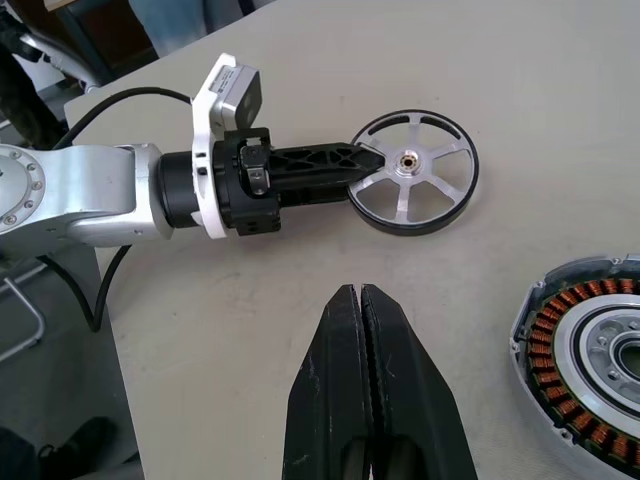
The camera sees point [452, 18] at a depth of 420 mm.
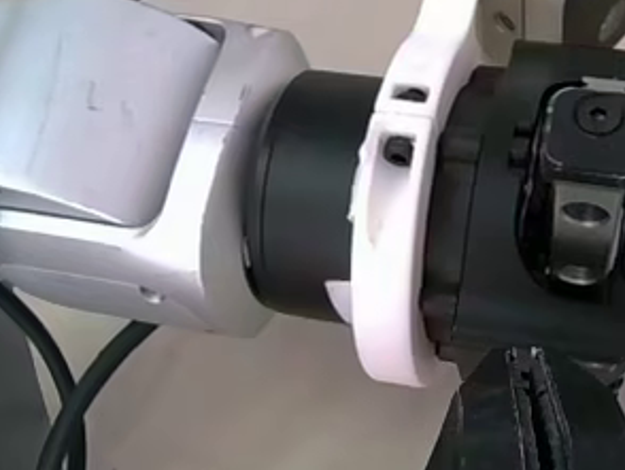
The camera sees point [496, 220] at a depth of 127 mm.
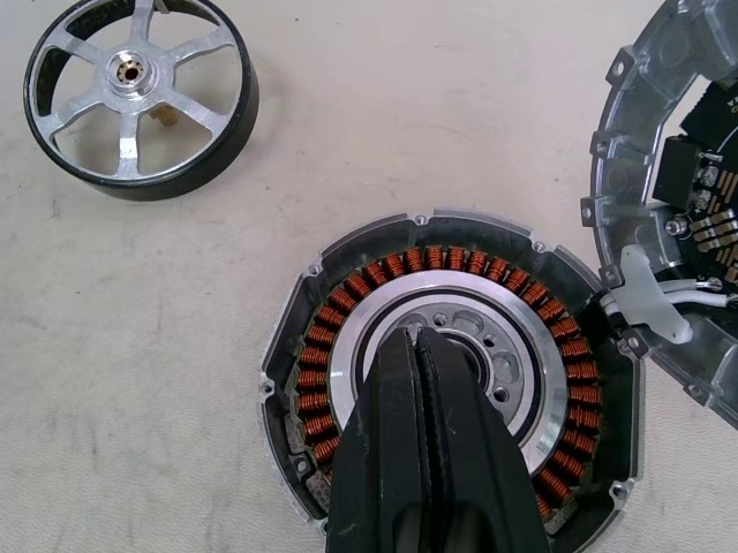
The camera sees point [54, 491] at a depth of 123 mm.
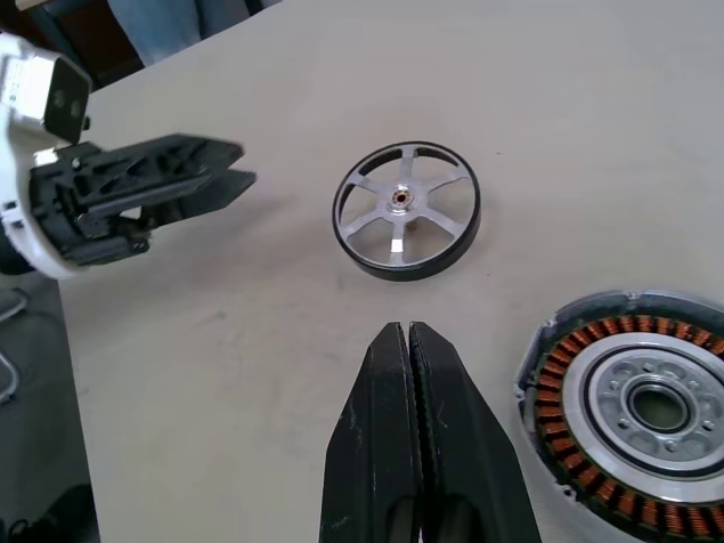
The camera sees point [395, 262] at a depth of 233 mm.
